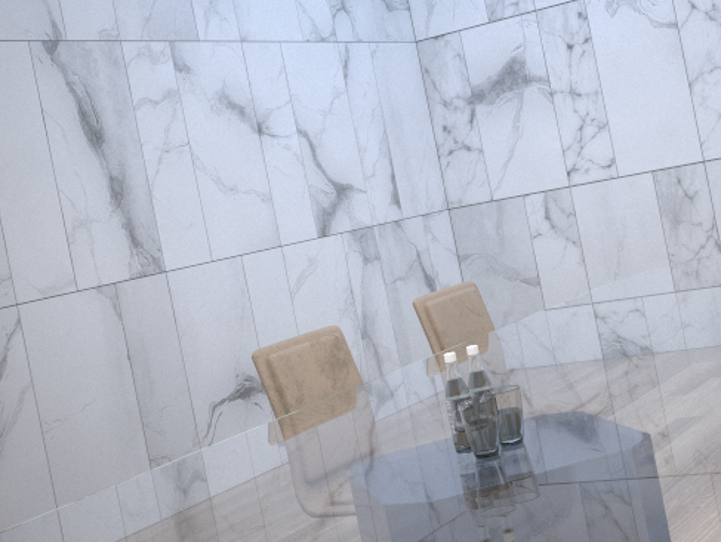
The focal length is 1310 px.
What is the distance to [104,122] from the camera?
22.7 feet

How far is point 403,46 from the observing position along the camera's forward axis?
370 inches

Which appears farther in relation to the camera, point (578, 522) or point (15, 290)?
point (15, 290)

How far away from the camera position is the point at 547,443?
2721 mm

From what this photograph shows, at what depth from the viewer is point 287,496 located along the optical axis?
2.76m

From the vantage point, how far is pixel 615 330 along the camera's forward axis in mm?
4231

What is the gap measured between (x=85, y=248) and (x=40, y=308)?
1.38ft

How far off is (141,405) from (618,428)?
4.51 m

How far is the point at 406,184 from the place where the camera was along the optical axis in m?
9.19

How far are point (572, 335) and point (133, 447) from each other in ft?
10.3

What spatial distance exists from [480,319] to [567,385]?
2095 millimetres

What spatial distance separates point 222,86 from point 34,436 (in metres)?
2.40

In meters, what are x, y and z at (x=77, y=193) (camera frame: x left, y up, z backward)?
(1.40, 0.39, -6.72)

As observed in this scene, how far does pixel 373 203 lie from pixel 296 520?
251 inches

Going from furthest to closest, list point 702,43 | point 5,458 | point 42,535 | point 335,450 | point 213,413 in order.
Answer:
point 702,43 > point 213,413 > point 5,458 > point 335,450 > point 42,535

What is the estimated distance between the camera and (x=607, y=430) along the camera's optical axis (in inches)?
107

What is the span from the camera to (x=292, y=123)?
8.22m

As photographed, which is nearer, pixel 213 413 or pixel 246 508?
pixel 246 508

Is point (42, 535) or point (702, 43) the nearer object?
point (42, 535)

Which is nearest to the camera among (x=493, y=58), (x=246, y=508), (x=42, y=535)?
(x=246, y=508)

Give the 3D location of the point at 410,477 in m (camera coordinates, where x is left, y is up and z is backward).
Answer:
(-0.10, -0.42, -2.69)

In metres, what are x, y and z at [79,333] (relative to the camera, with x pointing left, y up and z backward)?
(1.36, -0.30, -6.62)

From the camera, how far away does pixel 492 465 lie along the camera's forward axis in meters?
2.63
